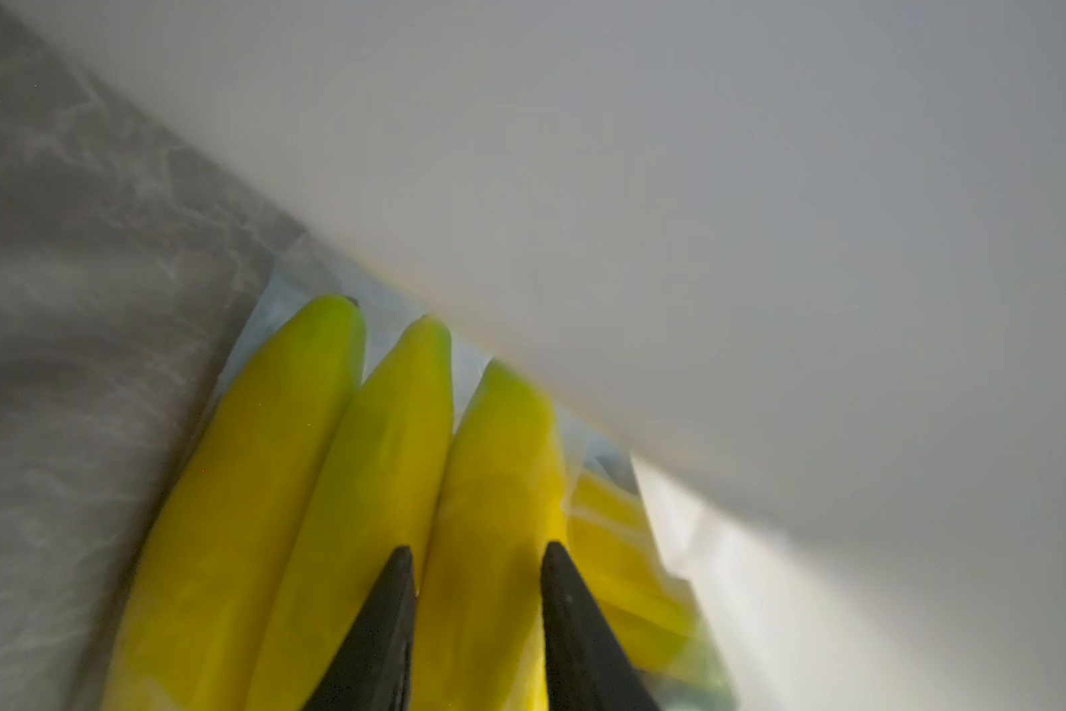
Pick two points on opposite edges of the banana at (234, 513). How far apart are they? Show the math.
Physical size ≈ 3.1 cm
Endpoints: (172, 491), (295, 535)
Size in pixels = √((295 − 172)² + (535 − 491)²) = 131 px
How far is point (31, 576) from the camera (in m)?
0.09
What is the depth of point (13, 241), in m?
0.07
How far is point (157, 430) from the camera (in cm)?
10.4
